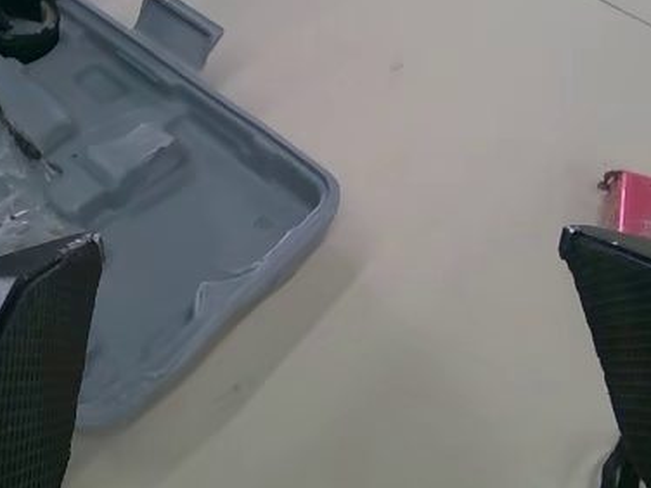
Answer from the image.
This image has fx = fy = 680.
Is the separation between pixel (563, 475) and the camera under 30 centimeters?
Yep.
